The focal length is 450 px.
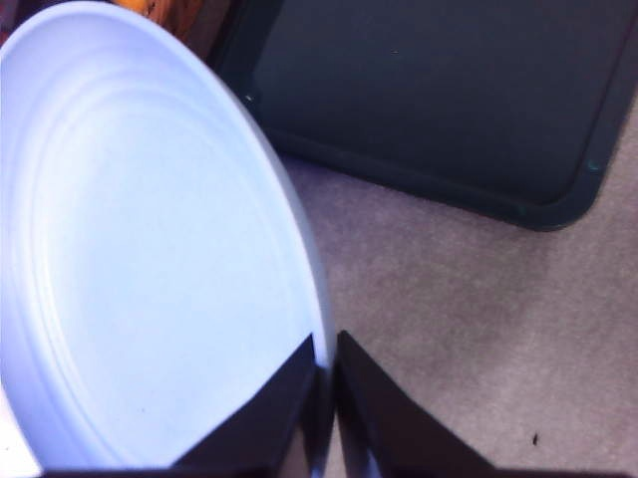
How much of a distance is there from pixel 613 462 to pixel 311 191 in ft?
0.689

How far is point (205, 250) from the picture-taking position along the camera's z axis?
0.147 metres

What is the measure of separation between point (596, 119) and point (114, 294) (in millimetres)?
247

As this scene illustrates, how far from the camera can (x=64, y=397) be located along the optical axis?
19.5 cm

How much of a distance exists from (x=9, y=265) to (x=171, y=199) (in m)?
0.106

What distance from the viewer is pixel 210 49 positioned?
0.331 meters

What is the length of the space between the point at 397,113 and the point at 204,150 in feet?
0.544

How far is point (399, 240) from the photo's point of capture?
261mm

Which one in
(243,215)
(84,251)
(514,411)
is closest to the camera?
(243,215)

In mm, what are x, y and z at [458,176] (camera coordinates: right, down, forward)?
(74, -34, 254)

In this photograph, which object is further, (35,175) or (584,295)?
(584,295)

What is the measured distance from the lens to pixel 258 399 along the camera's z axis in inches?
3.33

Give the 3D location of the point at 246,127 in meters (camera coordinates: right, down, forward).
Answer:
(-0.017, -0.024, 0.097)

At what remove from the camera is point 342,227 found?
27.4cm

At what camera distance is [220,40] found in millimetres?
328

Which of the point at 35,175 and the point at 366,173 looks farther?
the point at 366,173

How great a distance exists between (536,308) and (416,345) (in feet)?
0.211

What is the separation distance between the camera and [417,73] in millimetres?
275

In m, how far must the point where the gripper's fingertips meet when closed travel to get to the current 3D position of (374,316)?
0.137

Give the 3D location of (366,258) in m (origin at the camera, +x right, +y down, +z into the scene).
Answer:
(0.023, 0.012, 0.265)

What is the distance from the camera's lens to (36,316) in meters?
0.201

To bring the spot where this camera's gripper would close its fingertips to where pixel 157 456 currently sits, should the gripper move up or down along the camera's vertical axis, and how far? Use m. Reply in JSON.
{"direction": "down", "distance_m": 0.052}

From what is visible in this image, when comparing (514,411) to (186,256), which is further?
(514,411)

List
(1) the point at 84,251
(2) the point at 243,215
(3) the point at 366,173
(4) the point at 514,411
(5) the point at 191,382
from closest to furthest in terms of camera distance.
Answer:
(2) the point at 243,215, (5) the point at 191,382, (1) the point at 84,251, (4) the point at 514,411, (3) the point at 366,173

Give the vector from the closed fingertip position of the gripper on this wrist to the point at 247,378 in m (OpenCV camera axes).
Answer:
(-0.026, 0.015, 0.020)

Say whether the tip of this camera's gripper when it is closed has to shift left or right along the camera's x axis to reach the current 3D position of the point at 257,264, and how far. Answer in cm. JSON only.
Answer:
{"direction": "left", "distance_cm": 2.2}

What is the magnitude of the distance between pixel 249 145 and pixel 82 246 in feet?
0.404
